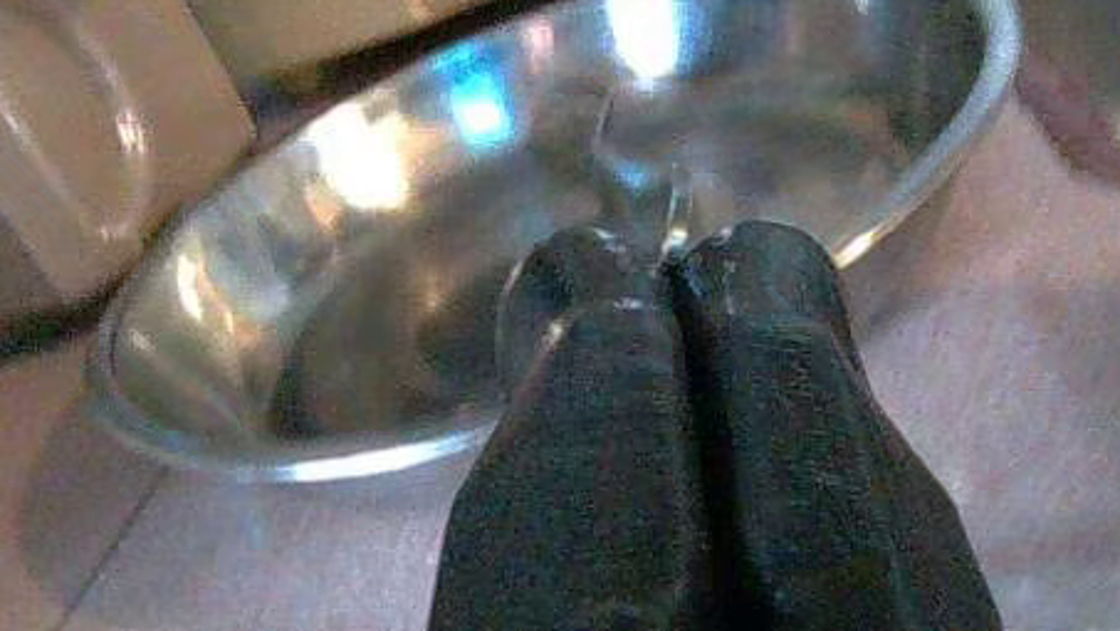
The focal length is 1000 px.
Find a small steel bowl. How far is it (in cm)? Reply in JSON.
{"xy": [305, 330], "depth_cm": 22.6}
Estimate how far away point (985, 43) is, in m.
0.17
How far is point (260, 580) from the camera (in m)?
0.16
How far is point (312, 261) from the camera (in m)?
0.24
